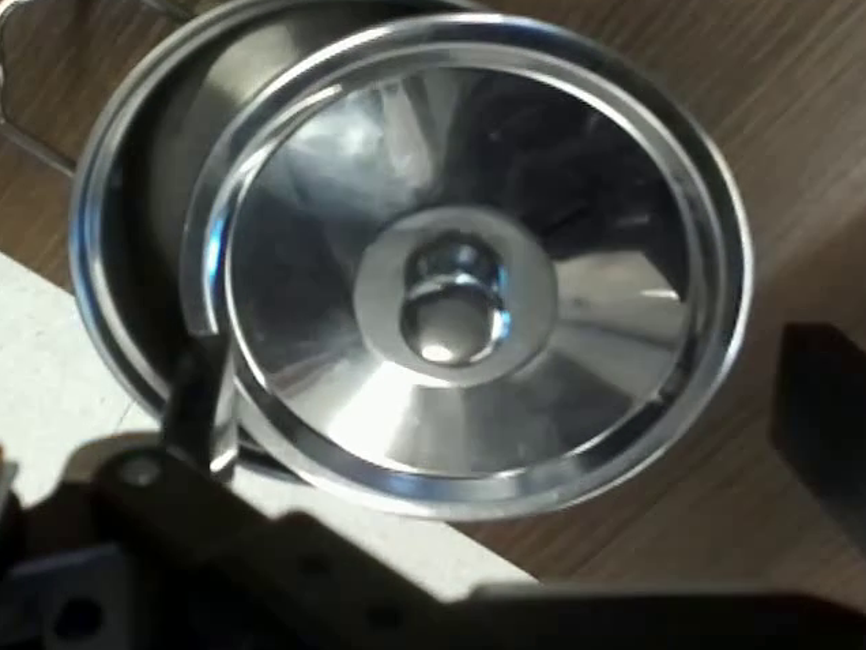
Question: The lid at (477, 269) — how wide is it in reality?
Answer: 9.3 centimeters

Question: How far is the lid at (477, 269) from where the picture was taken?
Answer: 16.9 centimeters

